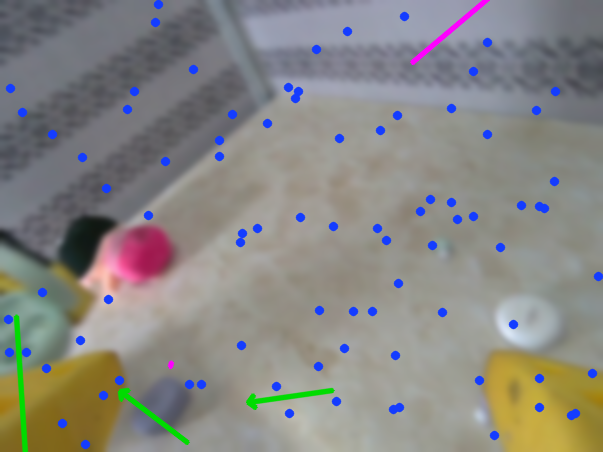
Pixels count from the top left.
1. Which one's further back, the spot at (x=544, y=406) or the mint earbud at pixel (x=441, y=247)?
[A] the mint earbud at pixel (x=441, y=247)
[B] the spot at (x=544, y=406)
[A] the mint earbud at pixel (x=441, y=247)
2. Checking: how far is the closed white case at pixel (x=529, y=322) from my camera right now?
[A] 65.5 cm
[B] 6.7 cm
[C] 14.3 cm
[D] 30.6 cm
[D] 30.6 cm
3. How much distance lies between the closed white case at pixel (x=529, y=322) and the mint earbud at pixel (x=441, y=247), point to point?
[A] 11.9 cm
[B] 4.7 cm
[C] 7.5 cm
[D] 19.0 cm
[A] 11.9 cm
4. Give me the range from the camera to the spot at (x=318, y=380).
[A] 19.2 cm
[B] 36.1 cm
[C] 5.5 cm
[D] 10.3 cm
[B] 36.1 cm
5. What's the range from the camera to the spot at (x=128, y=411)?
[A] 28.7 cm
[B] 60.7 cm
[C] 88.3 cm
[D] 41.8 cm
[D] 41.8 cm
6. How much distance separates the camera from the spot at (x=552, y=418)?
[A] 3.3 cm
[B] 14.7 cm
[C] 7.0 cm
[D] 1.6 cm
[C] 7.0 cm
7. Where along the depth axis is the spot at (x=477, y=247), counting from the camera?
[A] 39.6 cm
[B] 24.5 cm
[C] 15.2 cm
[A] 39.6 cm
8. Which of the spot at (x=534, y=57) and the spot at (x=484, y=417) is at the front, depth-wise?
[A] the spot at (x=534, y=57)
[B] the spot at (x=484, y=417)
[B] the spot at (x=484, y=417)
